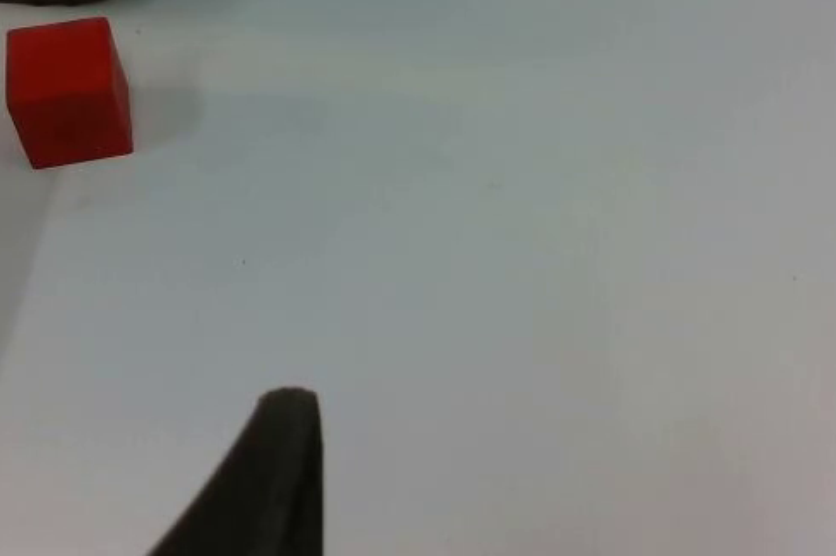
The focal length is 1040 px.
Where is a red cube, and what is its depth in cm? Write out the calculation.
Location: (69, 89)
Opposite edges: (56, 24), (77, 163)
Size in pixels = sqrt((77 - 56)^2 + (163 - 24)^2) = 141 px
Actual size: about 6.6 cm
Distance from the camera = focal length * actual size / size in pixels = 1040 * 6.6 / 141 = 48.7 cm
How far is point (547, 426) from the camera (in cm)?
40.9
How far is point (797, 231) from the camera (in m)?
0.466
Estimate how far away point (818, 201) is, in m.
0.477
